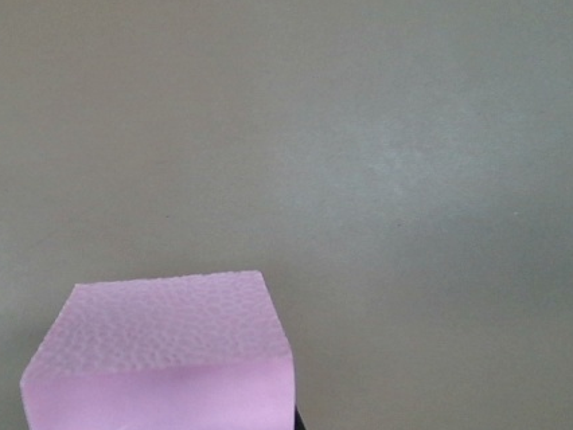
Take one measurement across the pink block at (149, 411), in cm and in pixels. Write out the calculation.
Real size ~ 5.7 cm
Opposite edges: (26, 411), (293, 411)
Apparent size = 293 - 26 = 267 px
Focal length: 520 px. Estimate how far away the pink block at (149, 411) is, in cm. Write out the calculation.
Depth = focal length * real size / apparent size = 520 * 5.7 / 267 = 11.1 cm
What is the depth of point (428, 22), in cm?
35.8
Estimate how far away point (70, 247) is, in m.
0.386
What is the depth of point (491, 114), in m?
0.355
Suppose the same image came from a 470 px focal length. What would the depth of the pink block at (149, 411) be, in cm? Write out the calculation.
Depth = focal length * real size / apparent size = 470 * 5.7 / 267 = 10.0 cm
